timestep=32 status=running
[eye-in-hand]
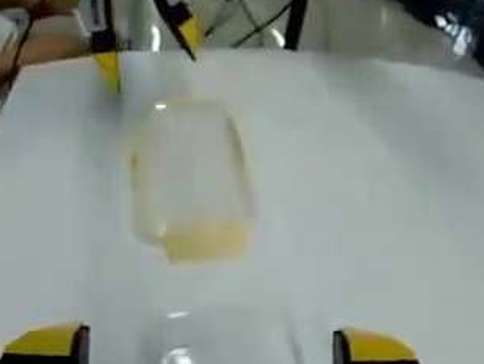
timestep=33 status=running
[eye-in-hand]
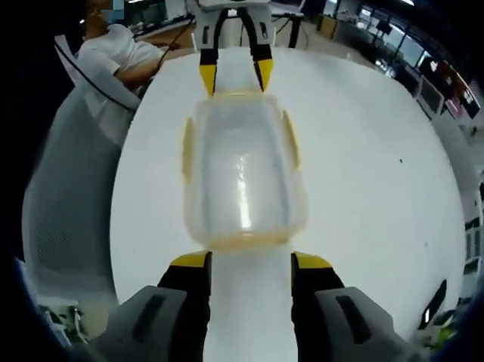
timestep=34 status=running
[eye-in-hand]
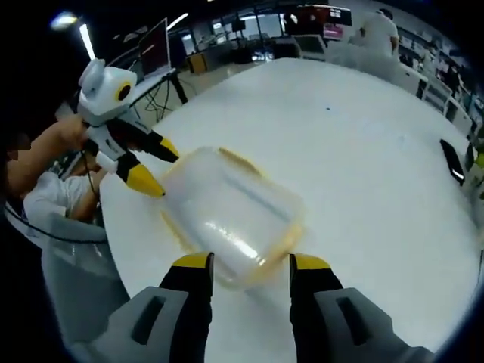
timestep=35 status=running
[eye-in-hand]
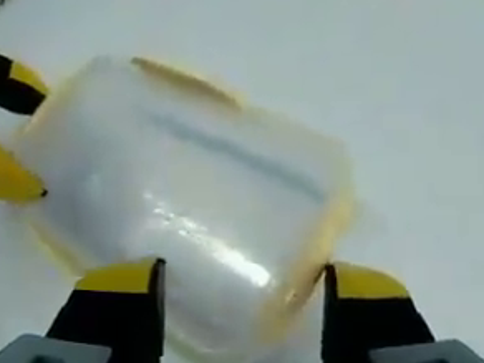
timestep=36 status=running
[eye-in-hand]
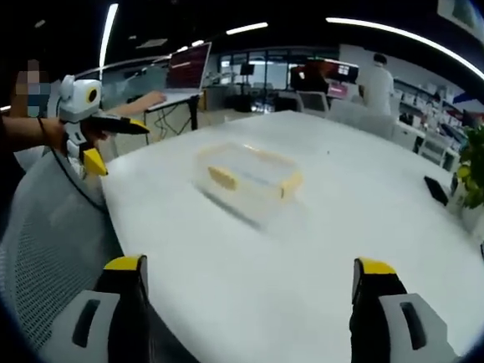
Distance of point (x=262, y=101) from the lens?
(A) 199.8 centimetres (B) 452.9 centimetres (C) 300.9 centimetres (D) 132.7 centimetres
B
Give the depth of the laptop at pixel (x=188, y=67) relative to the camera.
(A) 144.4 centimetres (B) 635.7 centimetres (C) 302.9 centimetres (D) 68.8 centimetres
D
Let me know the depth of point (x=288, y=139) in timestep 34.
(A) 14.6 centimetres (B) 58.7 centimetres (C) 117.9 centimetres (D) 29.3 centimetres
D
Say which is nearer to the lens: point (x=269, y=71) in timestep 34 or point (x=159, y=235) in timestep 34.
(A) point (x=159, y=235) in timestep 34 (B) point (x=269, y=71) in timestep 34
A
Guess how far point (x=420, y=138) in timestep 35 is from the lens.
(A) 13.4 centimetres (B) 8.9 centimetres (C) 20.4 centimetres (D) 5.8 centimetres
C
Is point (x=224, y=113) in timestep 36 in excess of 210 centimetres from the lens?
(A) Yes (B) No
A
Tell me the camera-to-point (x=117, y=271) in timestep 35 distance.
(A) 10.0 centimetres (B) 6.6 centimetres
A
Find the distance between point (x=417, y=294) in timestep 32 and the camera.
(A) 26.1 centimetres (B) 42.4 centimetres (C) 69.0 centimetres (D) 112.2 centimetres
A
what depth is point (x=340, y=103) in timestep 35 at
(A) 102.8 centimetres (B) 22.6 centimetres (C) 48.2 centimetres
B
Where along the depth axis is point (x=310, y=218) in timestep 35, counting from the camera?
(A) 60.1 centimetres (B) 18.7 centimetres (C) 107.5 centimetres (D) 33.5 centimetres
B
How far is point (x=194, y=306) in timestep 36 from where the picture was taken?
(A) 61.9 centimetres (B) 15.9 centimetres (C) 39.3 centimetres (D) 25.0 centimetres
B
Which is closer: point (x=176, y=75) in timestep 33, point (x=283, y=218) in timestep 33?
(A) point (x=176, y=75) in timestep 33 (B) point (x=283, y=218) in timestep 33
B
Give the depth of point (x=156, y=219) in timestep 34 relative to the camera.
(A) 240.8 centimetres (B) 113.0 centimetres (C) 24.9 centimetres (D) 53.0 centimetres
C
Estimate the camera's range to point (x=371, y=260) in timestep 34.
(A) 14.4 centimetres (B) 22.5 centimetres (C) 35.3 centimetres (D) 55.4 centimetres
A
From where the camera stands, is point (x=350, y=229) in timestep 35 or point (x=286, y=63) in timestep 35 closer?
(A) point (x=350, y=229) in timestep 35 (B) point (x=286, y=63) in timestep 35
A
